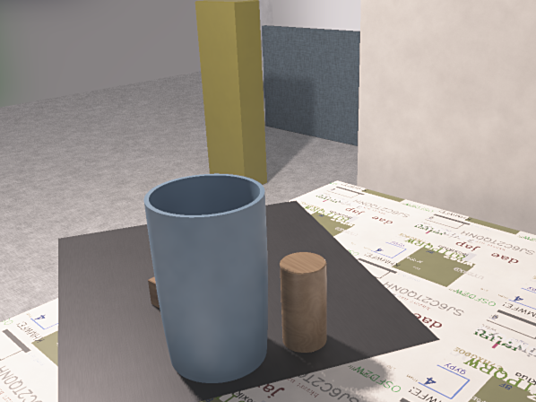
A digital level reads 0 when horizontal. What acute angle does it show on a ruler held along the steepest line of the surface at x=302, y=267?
0°.
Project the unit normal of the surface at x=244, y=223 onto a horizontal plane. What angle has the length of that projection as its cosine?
0°.
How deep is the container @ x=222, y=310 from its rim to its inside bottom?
6 in.
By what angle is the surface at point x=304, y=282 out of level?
90°.
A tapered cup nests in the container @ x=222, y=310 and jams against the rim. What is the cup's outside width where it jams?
4 in.
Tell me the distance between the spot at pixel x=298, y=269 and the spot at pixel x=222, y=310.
3 in.
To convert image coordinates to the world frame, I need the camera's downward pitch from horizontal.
22°.
